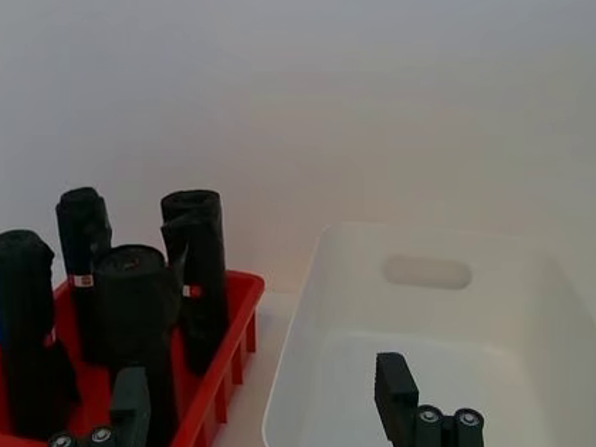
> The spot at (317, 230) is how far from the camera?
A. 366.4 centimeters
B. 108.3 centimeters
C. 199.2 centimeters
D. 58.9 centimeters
D
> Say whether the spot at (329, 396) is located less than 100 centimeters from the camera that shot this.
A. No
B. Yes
B
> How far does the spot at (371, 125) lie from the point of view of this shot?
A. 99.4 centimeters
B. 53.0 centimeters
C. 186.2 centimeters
B
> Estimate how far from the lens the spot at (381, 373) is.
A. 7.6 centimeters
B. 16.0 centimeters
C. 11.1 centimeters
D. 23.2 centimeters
B
